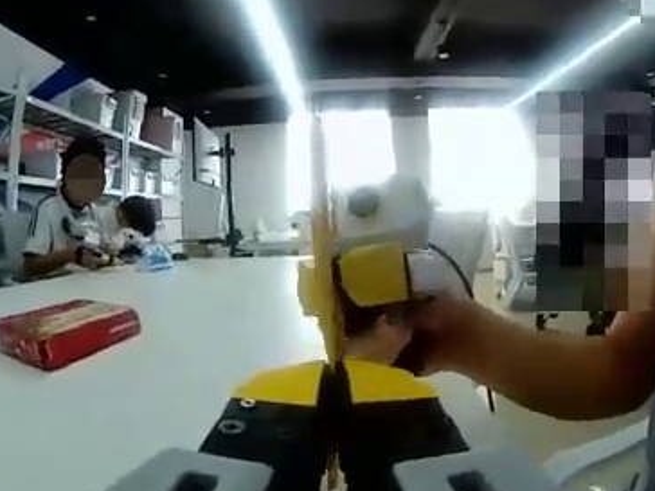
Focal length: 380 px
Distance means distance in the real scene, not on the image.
The distance from the point at (x=119, y=133) to the point at (x=260, y=78) is 1.87 m.
In this image, the depth of the point at (x=260, y=78) is roughly 4.17 m.
From the look of it, the point at (x=101, y=78) is 3.41 m from the camera.
The distance from the camera to the point at (x=517, y=87) is 4.23 m.
From the look of it, the point at (x=501, y=189) is 4.78 m from the camera.
From the look of it, the point at (x=103, y=437) is 0.28 m from the camera.
Along the optical axis, the point at (x=492, y=76) is offset behind the point at (x=119, y=133) by 1.05 m.
distance from the point at (x=101, y=78) to the point at (x=103, y=437) is roughly 4.40 m
